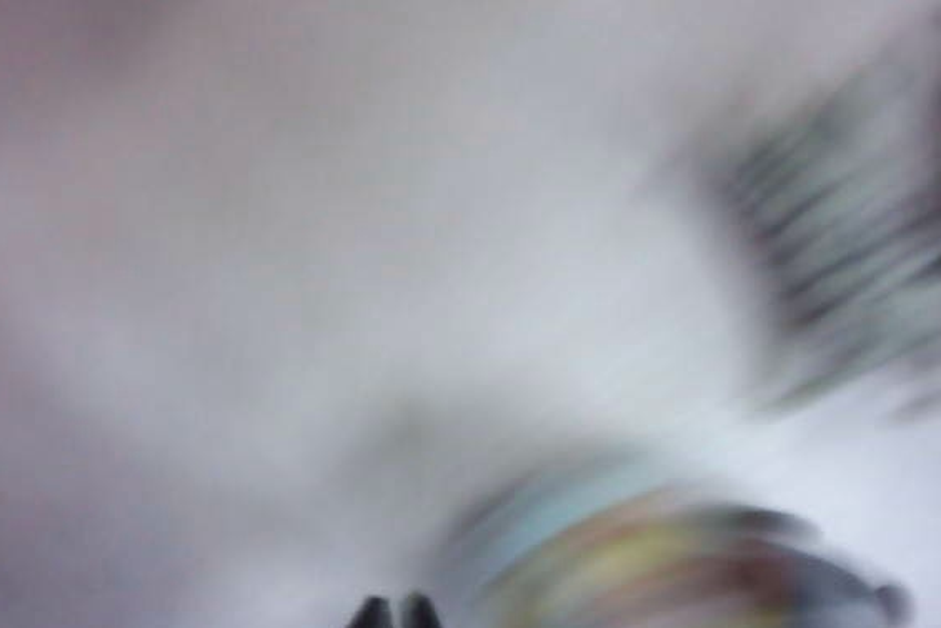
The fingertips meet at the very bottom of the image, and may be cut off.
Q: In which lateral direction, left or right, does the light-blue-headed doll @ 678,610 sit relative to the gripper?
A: I'm going with right.
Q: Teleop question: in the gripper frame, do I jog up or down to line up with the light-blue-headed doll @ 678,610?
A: Move down.
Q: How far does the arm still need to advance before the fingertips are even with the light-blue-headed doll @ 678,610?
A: Approximately 19 mm.
